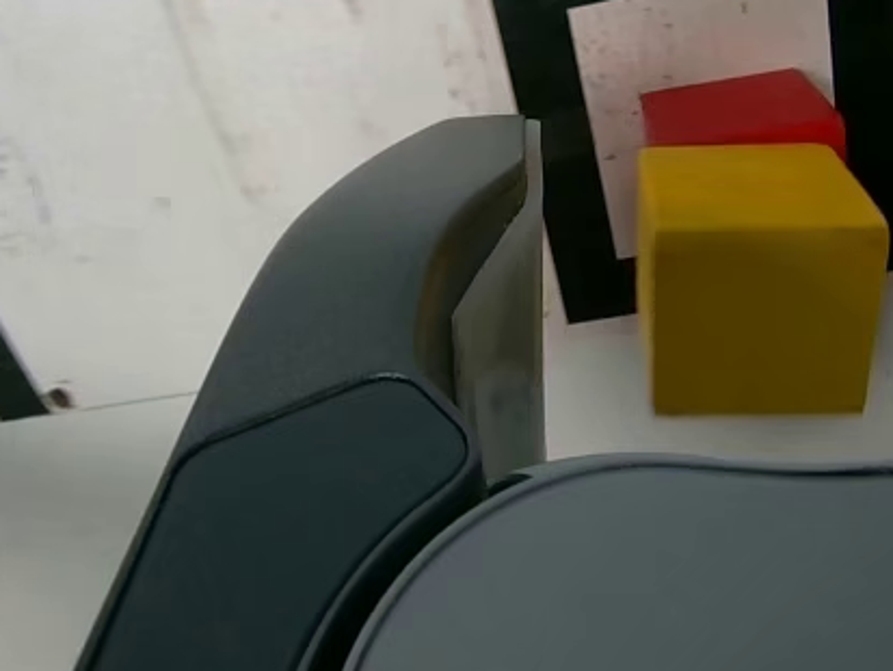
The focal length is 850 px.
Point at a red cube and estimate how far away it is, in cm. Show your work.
Location: (779, 107)
Edge pixels: (642, 102), (839, 115)
Apparent size = √((839 − 642)² + (115 − 102)²) = 197 px
Actual size ≈ 4.7 cm
Depth = focal length × actual size ÷ apparent size = 850 × 4.7 ÷ 197 = 20.3 cm
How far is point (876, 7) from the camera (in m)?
0.205
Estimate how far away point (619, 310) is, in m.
0.247
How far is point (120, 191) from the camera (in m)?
0.238
